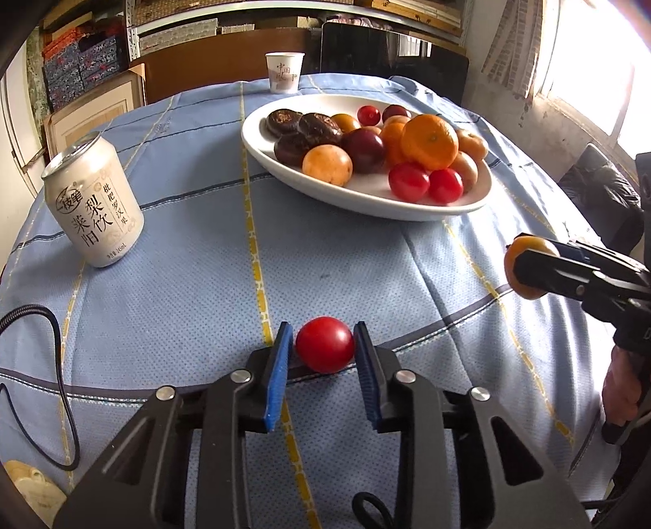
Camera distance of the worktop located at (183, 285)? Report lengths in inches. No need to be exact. 6 in or so.
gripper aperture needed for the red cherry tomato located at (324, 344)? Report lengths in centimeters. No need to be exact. About 3 cm, judging by the image.
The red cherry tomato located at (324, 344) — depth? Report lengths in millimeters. That's 105 mm.
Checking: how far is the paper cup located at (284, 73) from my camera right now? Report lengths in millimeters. I'd estimate 349 mm.
